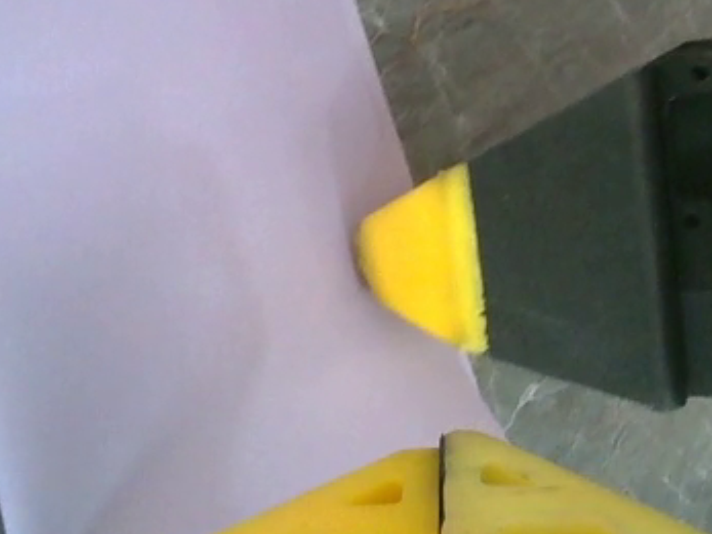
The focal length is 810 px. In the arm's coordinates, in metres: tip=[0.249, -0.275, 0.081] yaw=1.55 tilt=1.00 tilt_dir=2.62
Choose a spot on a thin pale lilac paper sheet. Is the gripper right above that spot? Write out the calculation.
Thin pale lilac paper sheet: pixel (156, 136)
Going straight down, the gripper lands at: (233, 487)
Error right in the picture: about -0.022 m
Error up in the picture: about 0.064 m
Picture right, in the arm's axes = (cos(yaw), sin(yaw)) = (cos(1.55), sin(1.55)) = (0.021, 1.000)
Picture up, in the arm's axes = (-sin(yaw), cos(yaw)) = (-1.000, 0.021)
Move = error right * picture right + error up * picture up = -0.022 * (0.021, 1.000) + 0.064 * (-1.000, 0.021) = (-0.064, -0.021) m
Goal = tip + move = (0.249, -0.275) + (-0.064, -0.021) = (0.185, -0.296) m
Length of the move = sqrt((-0.064)^2 + (-0.021)^2) = 0.067 m
Lined up (within 0.02 m)? 0.067 >= 0.02, so no
